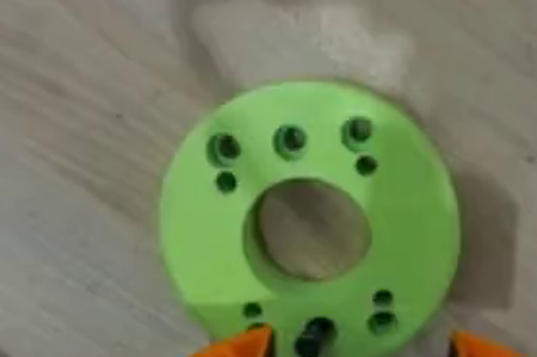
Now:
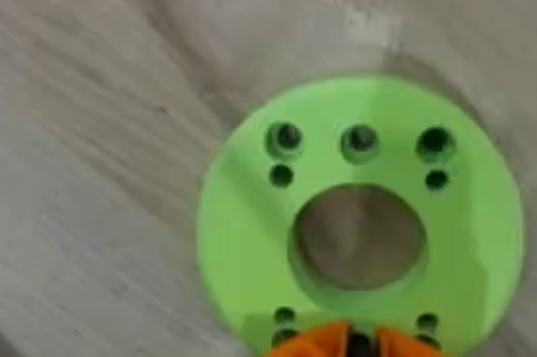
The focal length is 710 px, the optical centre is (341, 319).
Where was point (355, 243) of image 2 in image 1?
[306, 227]
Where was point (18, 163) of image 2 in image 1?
out of view
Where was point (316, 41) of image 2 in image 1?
[253, 42]
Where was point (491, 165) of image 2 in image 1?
[416, 140]
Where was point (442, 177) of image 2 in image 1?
[371, 164]
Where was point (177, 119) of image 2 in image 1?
[133, 123]
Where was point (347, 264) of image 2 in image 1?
[300, 247]
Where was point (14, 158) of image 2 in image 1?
out of view
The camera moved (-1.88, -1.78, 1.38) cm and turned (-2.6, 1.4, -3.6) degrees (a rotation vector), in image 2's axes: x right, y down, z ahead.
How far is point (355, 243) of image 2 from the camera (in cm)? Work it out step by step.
Match in image 1: (306, 227)
Lens distortion: small
Without the rotation = (306, 227) rotated by (2.6, -1.4, 3.6) degrees = (295, 191)
Disparity in x = 295 - 355 = -60 px
Pixels from centre = 295 - 341 = -46 px
Depth = (focal length * move right - pixels from centre * move ahead) / disparity = (710 * (-1.88) - (-46) * 1.38) / (-60) = (-1334.8 - (-63.48)) / (-60) = -1271.32 / (-60) = 21.2 cm
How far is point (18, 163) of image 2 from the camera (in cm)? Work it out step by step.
Match in image 1: out of view, so can't triangulate
Estimated depth: about 20.7 cm
